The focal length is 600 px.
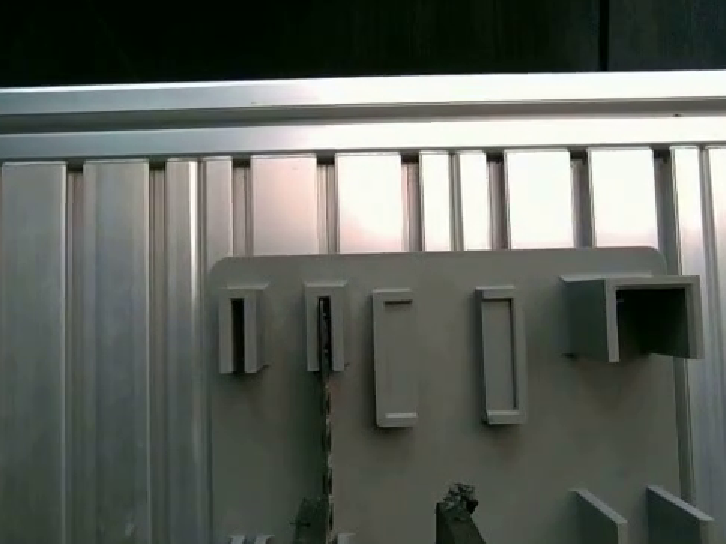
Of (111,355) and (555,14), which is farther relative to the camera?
(555,14)

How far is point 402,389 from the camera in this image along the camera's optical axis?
26.1 centimetres

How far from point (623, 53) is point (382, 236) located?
1.031 meters

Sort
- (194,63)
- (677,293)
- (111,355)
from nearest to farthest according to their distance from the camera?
1. (677,293)
2. (111,355)
3. (194,63)

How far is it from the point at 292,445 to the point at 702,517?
0.549 feet

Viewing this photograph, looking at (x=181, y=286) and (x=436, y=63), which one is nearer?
(x=181, y=286)

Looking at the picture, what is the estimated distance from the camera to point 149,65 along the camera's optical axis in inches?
41.97

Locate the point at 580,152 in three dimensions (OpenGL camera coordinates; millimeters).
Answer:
(103, 57, -287)

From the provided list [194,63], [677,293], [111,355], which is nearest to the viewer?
[677,293]

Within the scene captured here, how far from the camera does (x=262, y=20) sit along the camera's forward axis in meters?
1.080

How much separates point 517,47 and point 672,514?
100.0 centimetres

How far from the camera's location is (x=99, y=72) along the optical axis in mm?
1061

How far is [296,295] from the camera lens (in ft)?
0.881

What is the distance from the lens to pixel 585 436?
274 millimetres

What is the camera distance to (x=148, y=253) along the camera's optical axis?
0.272m

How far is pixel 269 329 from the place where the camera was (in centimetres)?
26.7

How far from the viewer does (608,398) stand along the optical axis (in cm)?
27.5

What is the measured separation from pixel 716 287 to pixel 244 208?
0.225 meters

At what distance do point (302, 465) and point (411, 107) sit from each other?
6.78 inches

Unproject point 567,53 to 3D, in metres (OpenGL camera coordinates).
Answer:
(0.375, 0.403, -1.101)

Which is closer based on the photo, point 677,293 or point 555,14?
point 677,293

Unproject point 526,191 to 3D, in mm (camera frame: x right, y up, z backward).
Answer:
(77, 38, -283)

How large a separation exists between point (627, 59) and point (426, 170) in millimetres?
1007
